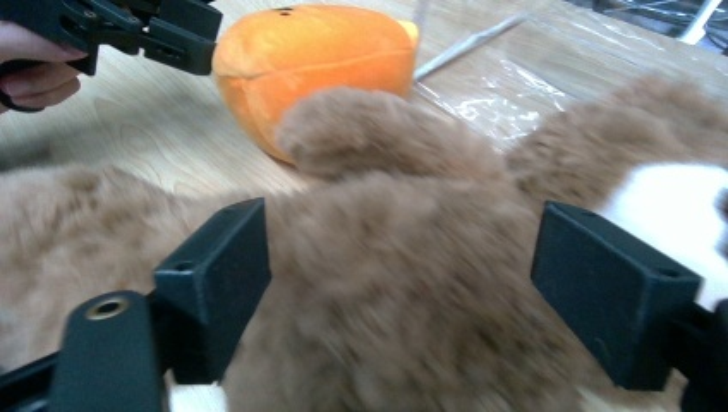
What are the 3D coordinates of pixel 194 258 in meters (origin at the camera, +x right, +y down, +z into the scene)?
(-0.031, 0.010, 0.069)

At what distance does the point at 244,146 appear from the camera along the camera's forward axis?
307mm

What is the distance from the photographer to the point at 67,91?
0.880ft

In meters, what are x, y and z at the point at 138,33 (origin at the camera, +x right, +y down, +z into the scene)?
(-0.130, -0.099, 0.213)

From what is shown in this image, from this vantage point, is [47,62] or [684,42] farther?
[684,42]

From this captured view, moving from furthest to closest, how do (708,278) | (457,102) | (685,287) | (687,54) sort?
(687,54)
(457,102)
(708,278)
(685,287)

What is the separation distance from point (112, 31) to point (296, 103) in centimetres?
10.7

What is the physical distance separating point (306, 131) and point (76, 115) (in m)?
0.258

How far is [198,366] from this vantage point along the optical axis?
0.069m

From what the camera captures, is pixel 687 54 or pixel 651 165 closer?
pixel 651 165

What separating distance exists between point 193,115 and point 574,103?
0.337 m

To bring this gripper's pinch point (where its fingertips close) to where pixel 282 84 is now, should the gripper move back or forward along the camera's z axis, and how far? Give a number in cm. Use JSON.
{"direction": "forward", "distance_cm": 10.5}

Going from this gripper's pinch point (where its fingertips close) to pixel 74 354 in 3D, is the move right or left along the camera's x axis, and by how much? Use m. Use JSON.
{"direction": "left", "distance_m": 0.049}

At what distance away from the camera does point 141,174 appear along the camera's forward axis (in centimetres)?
29.1

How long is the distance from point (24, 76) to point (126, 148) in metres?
0.081

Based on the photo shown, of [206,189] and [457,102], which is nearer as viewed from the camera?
[206,189]

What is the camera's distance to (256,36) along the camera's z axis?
0.209 metres

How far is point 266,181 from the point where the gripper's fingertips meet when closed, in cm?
19.1

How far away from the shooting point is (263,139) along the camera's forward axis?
251 millimetres

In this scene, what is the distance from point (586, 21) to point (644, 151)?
8.55 inches

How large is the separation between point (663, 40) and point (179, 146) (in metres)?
0.491

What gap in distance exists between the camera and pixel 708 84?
1.110 ft

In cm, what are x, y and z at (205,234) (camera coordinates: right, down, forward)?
(-3.4, 0.6, 7.9)

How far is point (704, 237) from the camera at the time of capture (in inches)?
9.45

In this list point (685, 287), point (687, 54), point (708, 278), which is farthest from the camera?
point (687, 54)

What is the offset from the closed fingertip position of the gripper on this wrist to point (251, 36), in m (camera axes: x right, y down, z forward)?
(-0.072, -0.102, 0.097)

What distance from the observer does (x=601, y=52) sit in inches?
14.84
